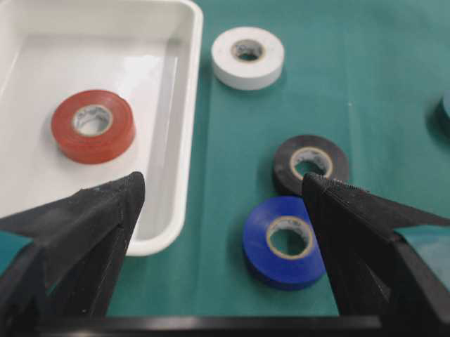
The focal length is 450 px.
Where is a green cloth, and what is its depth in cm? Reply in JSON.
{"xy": [364, 80], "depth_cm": 47.6}
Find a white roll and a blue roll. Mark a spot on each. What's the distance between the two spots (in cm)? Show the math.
White roll: pixel (247, 53), depth ≈ 49.2 cm
Blue roll: pixel (285, 272), depth ≈ 33.9 cm
Gap across the image ≈ 20.6 cm
Depth gap = 49.2 - 33.9 = 15.3 cm
Distance = sqrt(gap across the image^2 + depth gap^2) = sqrt(20.6^2 + 15.3^2) = 25.7 cm
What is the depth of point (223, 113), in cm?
44.9
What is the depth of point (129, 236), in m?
0.151
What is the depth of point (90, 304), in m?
0.124
